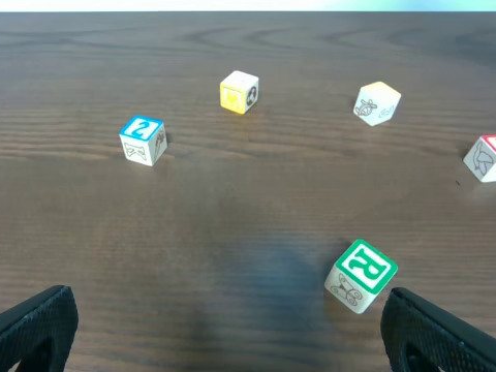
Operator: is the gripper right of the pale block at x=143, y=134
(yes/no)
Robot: yes
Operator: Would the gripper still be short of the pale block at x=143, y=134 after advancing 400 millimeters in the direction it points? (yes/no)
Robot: no
